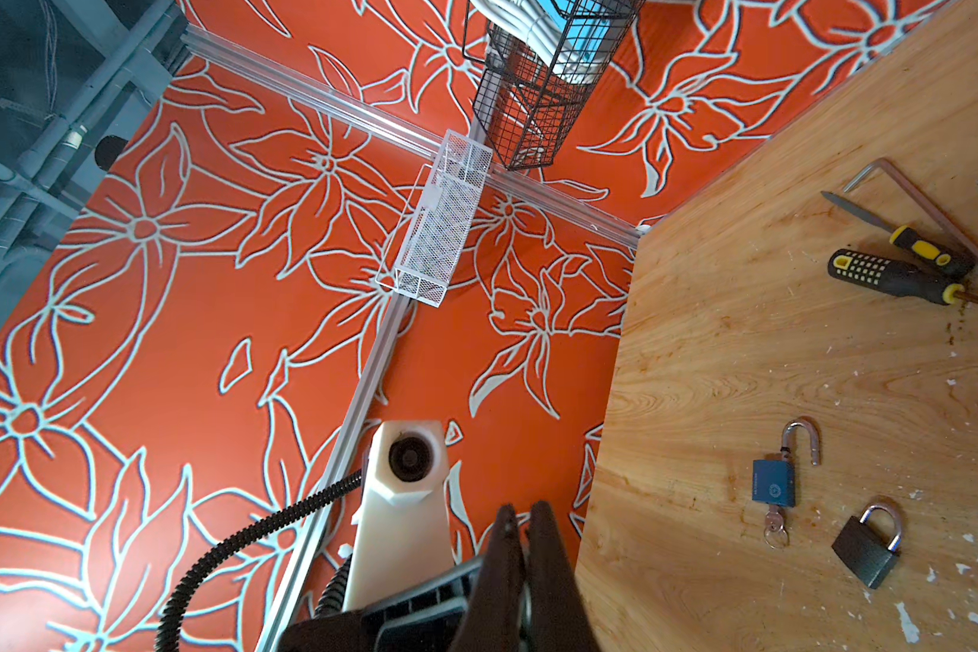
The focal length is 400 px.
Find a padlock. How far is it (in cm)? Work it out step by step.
Location: (861, 550)
Edges: (850, 570), (895, 509)
Apparent size = sqrt((895 - 850)^2 + (570 - 509)^2) = 76 px
Actual size: about 5.1 cm
Distance = focal length * actual size / apparent size = 400 * 5.1 / 76 = 26.8 cm
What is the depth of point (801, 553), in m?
0.33
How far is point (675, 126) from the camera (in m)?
0.62
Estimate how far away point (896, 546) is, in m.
0.27
